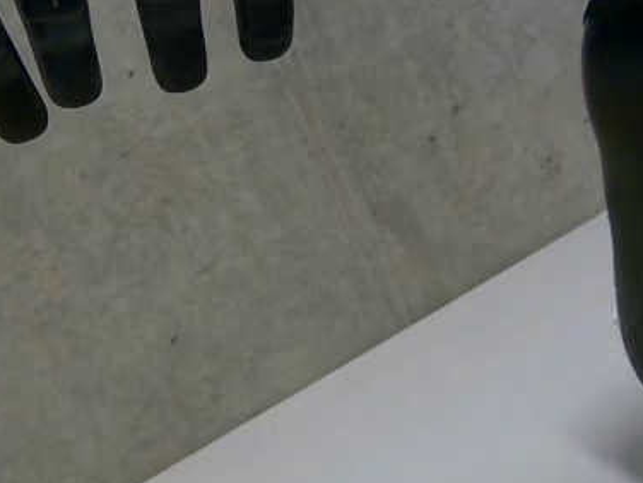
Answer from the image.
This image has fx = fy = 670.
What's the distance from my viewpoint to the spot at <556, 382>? 43.9 cm
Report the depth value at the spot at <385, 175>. 65.5 cm
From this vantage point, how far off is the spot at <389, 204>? 65.7 cm
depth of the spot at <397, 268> 66.1 cm
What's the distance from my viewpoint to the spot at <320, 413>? 55.6 cm
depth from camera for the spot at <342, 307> 64.2 cm
